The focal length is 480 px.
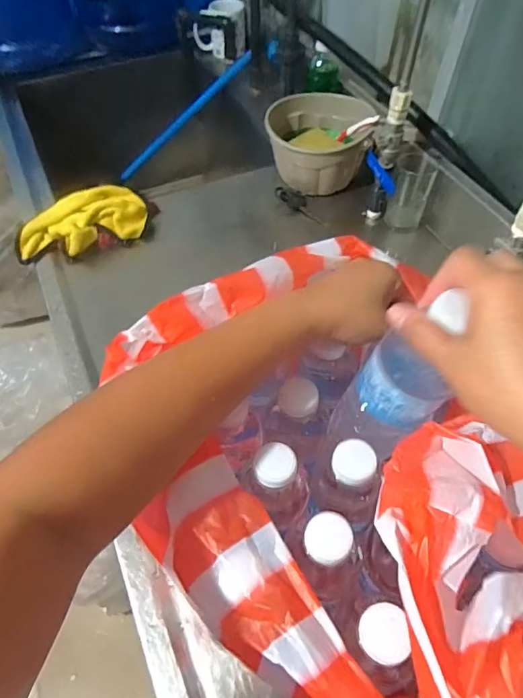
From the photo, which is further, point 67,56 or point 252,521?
point 67,56

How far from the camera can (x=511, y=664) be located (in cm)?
20.9

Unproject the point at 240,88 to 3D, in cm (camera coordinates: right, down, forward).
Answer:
(-4.5, -57.2, 105.5)

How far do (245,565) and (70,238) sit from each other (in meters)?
0.59

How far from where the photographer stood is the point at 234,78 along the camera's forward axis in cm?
103.7

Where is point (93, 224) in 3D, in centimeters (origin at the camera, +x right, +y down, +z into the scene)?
(-25.8, -19.0, 73.5)

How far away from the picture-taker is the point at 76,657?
1.15 meters

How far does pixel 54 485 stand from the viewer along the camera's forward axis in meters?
0.24

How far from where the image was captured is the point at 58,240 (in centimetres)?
74.2

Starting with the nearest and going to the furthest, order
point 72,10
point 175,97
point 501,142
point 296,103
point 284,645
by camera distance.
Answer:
point 284,645
point 501,142
point 296,103
point 72,10
point 175,97

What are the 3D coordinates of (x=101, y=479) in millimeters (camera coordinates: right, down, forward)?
(-87, 71, 262)

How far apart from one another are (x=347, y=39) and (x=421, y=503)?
864mm

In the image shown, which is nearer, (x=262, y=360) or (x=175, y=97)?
(x=262, y=360)

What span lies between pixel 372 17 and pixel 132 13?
0.60 m

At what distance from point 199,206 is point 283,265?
0.52 m

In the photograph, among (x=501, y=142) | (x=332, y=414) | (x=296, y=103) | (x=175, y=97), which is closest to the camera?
(x=332, y=414)

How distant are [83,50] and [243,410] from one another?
1093 millimetres

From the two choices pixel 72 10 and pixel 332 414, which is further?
pixel 72 10

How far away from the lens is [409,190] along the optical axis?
74.8cm

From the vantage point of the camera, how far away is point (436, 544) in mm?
241

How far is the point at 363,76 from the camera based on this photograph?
809 mm

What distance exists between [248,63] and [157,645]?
104.5 centimetres

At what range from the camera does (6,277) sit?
140.7 centimetres
